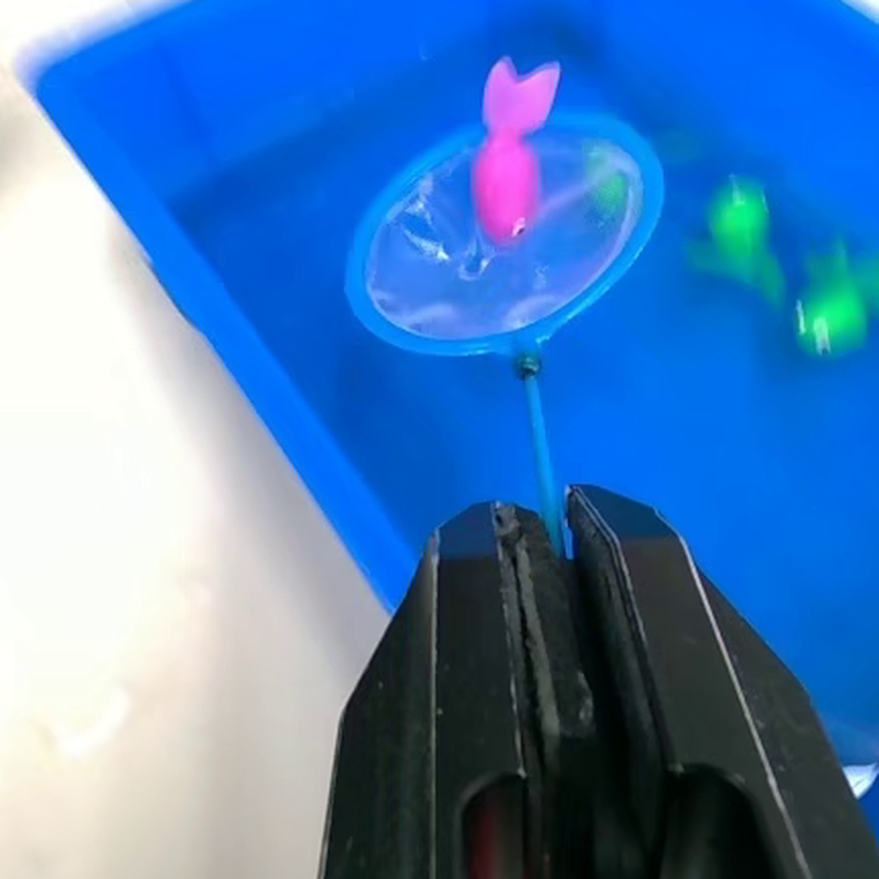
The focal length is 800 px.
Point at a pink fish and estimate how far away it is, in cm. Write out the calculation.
Position in the image: (509, 173)
Edge pixels: (495, 244), (523, 75)
Apparent size = √((523 - 495)² + (244 - 75)²) = 171 px
Real size ≈ 4.3 cm
Distance = focal length × real size / apparent size = 800 × 4.3 / 171 = 20.1 cm
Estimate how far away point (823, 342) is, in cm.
22.3
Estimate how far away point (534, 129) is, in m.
0.194
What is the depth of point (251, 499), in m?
0.242
